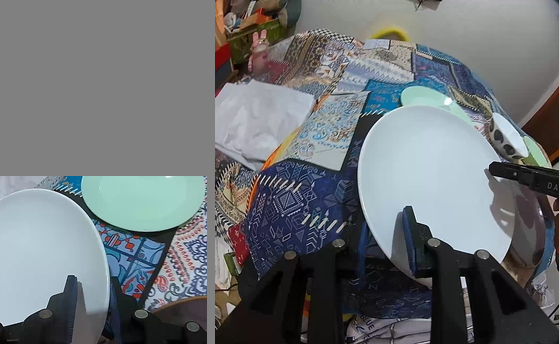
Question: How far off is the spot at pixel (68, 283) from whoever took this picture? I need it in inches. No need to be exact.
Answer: 4 in from the camera.

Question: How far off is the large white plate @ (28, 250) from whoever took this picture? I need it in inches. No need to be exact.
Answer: Close to 6 in.

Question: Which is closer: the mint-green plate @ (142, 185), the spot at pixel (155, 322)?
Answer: The spot at pixel (155, 322) is closer to the camera.

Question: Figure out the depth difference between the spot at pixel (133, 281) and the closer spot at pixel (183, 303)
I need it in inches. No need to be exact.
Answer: It's 2 in farther away.

